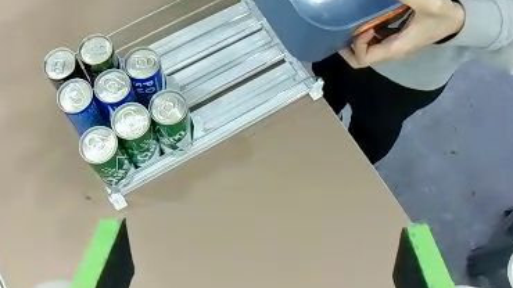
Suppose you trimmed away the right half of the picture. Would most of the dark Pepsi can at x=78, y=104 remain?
yes

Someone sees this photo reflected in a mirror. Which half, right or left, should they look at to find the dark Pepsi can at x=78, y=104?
right

